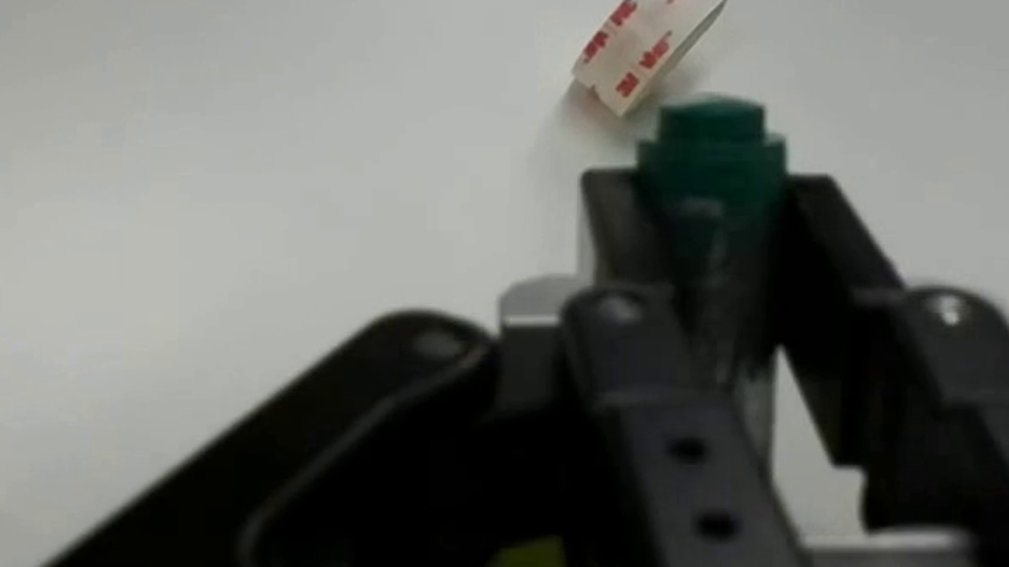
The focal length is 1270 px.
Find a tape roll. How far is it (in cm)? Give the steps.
Position in the image: (662, 16)
Endpoints: (615, 5), (677, 61)
Size in pixels = sqrt((677 - 615)**2 + (61 - 5)**2) = 84 px
True size ~ 2.1 cm
Depth = focal length * true size / size in pixels = 1270 * 2.1 / 84 = 31.8 cm
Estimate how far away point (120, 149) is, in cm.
30.3
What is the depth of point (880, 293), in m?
0.134
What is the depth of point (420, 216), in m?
0.318
